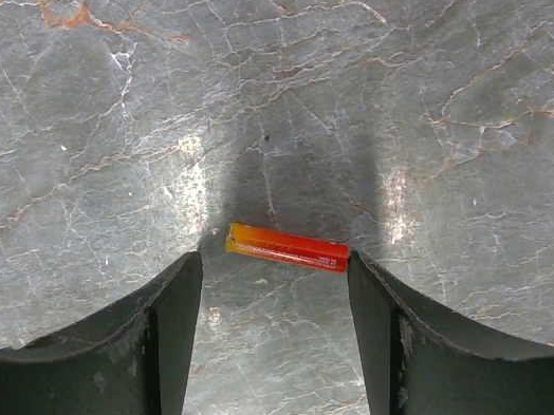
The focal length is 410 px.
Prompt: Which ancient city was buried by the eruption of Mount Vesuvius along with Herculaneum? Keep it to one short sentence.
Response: Pompeii was buried along with Herculaneum in AD 79.

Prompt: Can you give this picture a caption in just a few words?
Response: Red-orange cylinder near a black gripper

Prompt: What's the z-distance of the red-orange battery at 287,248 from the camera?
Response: The camera's distance to the red-orange battery at 287,248 comes out to 14.5 centimeters.

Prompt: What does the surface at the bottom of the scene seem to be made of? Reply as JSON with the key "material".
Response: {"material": "stone or a stone-look material"}

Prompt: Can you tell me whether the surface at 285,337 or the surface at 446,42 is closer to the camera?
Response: Of the surface at 285,337 and the surface at 446,42, the lower depth value goes to the surface at 446,42.

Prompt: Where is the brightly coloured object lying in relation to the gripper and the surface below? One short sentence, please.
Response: It is lying on the grey veined surface, near the tips of the two black gripper fingers.

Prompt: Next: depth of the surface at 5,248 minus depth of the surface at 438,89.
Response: The distance from the camera to the surface at 5,248 minus the distance to the surface at 438,89 comes out to 2.2 centimeters.

